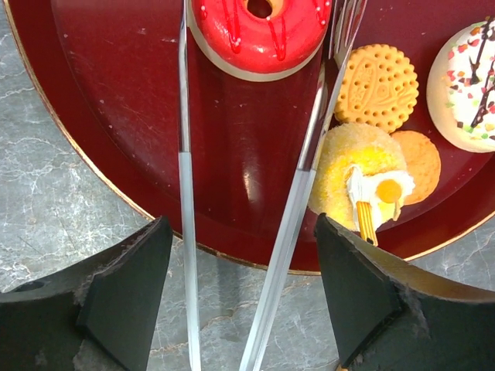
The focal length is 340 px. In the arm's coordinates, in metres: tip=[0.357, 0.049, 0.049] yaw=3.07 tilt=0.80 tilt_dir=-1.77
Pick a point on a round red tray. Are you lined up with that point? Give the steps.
Round red tray: pixel (99, 45)
Going straight down, the gripper lands at: (235, 210)
Offset right in the picture: about -0.067 m
Offset up in the picture: about 0.085 m
Picture right, in the arm's axes = (cos(yaw), sin(yaw)) = (cos(3.07), sin(3.07)) = (-0.997, 0.072)
Picture up, in the arm's axes = (-sin(yaw), cos(yaw)) = (-0.072, -0.997)
Move = offset right * picture right + offset up * picture up = -0.067 * (-0.997, 0.072) + 0.085 * (-0.072, -0.997) = (0.061, -0.090) m
Target = tip + move = (0.357, 0.049) + (0.061, -0.090) = (0.418, -0.041) m
Length of the move = sqrt(0.061^2 + (-0.090)^2) = 0.109 m
Lined up (within 0.02 m)? 0.109 >= 0.02, so no
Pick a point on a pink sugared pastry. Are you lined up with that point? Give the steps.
Pink sugared pastry: pixel (261, 46)
Going straight down, the gripper lands at: (235, 210)
Offset right in the picture: about 0.009 m
Offset up in the picture: about 0.077 m
Picture right, in the arm's axes = (cos(yaw), sin(yaw)) = (cos(3.07), sin(3.07)) = (-0.997, 0.072)
Picture up, in the arm's axes = (-sin(yaw), cos(yaw)) = (-0.072, -0.997)
Move = offset right * picture right + offset up * picture up = 0.009 * (-0.997, 0.072) + 0.077 * (-0.072, -0.997) = (-0.015, -0.076) m
Target = tip + move = (0.357, 0.049) + (-0.015, -0.076) = (0.342, -0.027) m
Length of the move = sqrt((-0.015)^2 + (-0.076)^2) = 0.077 m
Lined up (within 0.02 m)? 0.077 >= 0.02, so no
